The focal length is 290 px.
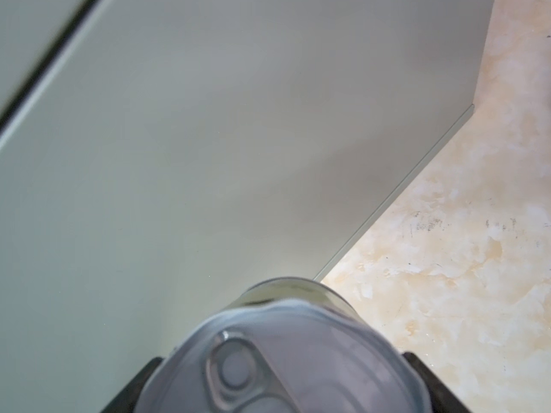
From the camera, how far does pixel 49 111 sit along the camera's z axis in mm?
90

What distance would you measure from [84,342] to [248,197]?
0.118 metres

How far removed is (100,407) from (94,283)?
133 millimetres

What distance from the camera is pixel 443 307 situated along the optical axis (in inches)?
11.66

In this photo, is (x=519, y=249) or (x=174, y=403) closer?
(x=174, y=403)

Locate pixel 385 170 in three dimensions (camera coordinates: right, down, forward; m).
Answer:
(0.110, -0.034, 0.283)

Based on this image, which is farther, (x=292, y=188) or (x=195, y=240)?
(x=292, y=188)

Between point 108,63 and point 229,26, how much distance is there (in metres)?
0.044

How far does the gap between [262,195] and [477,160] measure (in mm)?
276

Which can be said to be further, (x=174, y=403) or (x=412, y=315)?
(x=412, y=315)

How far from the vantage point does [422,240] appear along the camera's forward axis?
0.323m

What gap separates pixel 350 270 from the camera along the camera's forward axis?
1.147 feet

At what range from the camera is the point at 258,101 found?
0.446 ft

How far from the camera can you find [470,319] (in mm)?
283

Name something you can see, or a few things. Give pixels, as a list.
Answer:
- sixth short can [274, 388]

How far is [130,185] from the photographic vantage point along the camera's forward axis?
0.122 metres

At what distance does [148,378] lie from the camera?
8.2cm

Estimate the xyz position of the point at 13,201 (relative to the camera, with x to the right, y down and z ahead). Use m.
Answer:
(-0.088, -0.002, 0.099)
